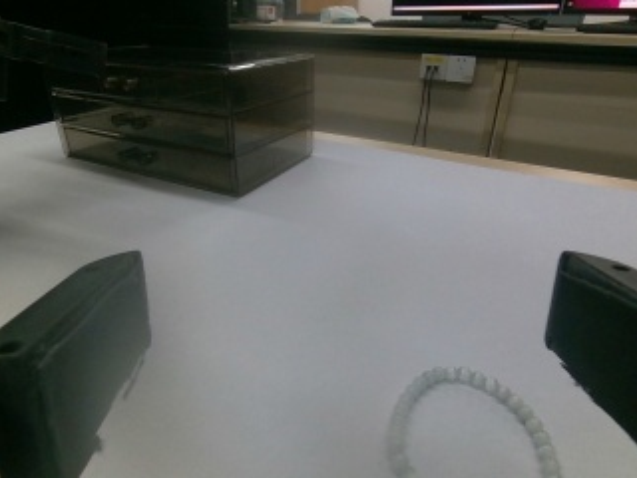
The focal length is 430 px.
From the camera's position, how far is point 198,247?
11.38 inches

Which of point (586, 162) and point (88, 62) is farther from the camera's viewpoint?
point (586, 162)

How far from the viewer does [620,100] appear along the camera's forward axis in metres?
1.247

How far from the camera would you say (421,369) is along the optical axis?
7.73 inches

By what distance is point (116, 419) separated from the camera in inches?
6.67

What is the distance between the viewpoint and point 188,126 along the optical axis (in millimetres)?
355

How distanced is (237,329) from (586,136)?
143.4cm

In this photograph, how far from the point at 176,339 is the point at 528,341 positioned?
0.172 meters

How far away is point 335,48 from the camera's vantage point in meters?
1.549

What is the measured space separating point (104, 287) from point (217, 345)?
0.475 feet

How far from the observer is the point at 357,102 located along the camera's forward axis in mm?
1593

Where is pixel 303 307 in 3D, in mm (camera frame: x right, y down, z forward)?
(-8, 37, 235)

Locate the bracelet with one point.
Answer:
(468, 419)

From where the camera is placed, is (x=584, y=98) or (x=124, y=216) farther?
(x=584, y=98)

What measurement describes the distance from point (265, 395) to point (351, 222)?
169 mm

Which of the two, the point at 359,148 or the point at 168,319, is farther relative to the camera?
the point at 359,148

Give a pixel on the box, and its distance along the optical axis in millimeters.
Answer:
(186,120), 353 millimeters

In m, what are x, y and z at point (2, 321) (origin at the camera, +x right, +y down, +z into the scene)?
(-0.164, 0.043, 0.219)

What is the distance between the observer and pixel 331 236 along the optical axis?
12.04 inches
